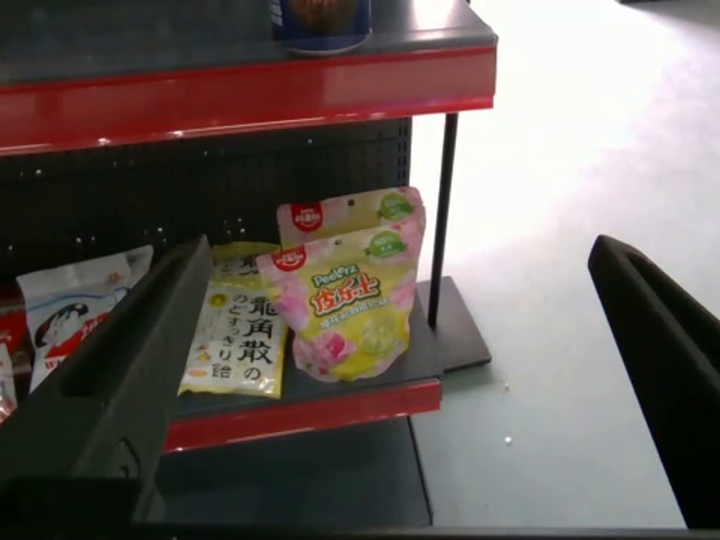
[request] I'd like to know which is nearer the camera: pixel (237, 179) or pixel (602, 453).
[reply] pixel (237, 179)
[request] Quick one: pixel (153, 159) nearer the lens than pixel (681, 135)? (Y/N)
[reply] Y
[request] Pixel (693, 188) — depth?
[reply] 182.1cm
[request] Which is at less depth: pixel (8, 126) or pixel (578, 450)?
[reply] pixel (8, 126)
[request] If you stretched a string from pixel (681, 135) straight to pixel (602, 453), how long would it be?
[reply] 152.0cm
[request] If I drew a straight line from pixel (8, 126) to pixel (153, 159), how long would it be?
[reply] 45.3cm
